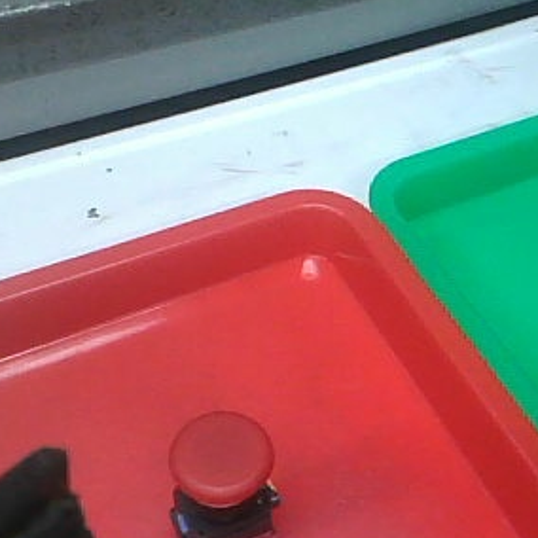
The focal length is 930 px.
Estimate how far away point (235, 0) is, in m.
0.531
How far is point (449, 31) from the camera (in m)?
0.650
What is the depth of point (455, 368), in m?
0.428
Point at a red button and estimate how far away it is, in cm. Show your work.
Location: (222, 457)
Endpoints: (177, 480), (267, 435)
Span in pixels = sqrt((267 - 177)**2 + (480 - 435)**2) = 101 px
Actual span ~ 3.6 cm
Depth = focal length * actual span / span in pixels = 930 * 3.6 / 101 = 33.1 cm
